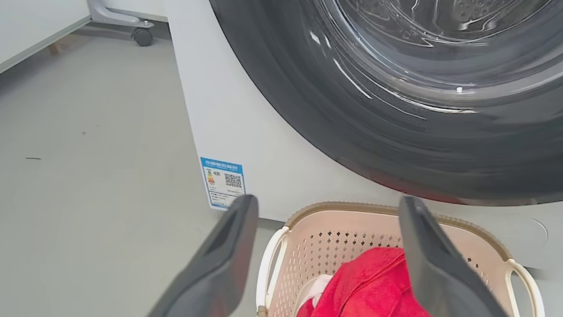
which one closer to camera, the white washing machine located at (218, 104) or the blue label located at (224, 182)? white washing machine
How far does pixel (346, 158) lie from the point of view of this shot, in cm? 38.6
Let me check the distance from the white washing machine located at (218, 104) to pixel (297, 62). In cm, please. 13.9
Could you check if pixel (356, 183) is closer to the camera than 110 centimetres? yes
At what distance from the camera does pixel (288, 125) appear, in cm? 44.5
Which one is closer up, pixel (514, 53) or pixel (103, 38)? pixel (514, 53)
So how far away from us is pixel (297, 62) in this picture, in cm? 36.1
